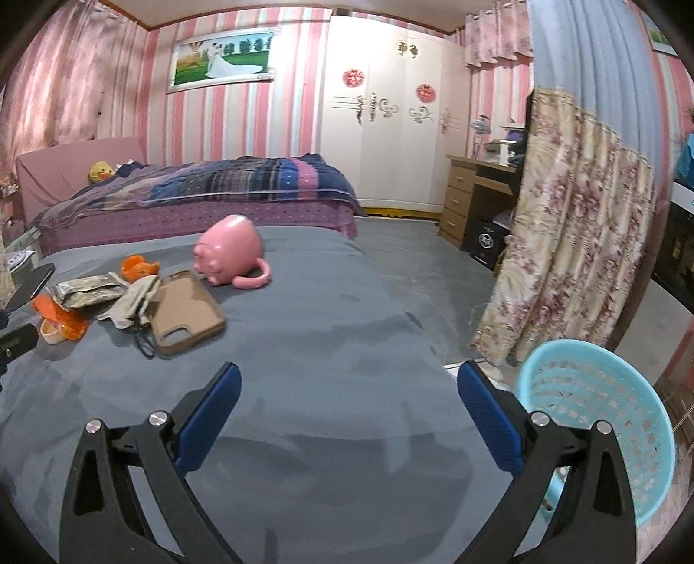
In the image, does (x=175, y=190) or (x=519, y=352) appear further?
(x=175, y=190)

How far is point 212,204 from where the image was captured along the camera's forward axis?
1056 millimetres

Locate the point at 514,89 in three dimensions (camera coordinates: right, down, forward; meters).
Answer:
(1.531, -1.797, 1.593)

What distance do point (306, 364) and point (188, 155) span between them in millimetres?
3338

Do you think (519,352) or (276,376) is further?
(519,352)

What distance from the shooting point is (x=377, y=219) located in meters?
2.536

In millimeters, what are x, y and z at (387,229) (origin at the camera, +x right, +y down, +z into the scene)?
(348, -478, 2286)

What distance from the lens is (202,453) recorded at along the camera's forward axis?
6.4cm

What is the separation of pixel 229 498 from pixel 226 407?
81 mm

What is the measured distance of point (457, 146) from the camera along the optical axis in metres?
2.445

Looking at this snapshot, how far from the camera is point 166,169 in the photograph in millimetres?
2081

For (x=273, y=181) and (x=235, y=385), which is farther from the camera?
(x=273, y=181)

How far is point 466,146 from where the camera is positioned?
8.066 ft

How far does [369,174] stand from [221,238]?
2439 mm

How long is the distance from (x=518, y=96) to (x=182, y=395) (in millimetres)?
2815

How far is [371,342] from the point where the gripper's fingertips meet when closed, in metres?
0.111

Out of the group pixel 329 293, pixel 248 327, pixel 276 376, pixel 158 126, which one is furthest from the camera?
pixel 158 126

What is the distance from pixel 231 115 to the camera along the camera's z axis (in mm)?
2396

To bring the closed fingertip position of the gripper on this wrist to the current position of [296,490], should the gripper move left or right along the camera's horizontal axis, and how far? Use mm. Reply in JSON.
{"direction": "left", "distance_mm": 31}

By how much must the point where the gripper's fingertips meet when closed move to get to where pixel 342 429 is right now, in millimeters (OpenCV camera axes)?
(-5, 60, 31)

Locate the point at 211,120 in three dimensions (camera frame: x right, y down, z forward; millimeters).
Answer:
(-1575, -1887, 2361)

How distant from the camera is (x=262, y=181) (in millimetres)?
1103

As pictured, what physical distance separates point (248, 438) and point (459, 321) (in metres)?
1.174

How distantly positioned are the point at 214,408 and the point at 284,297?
22.0 centimetres

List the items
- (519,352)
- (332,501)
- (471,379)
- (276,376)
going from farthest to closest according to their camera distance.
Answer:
1. (519,352)
2. (276,376)
3. (332,501)
4. (471,379)

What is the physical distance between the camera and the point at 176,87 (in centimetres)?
199.8

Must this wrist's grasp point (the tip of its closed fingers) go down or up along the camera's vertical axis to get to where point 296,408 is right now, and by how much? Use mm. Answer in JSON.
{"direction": "down", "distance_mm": 51}
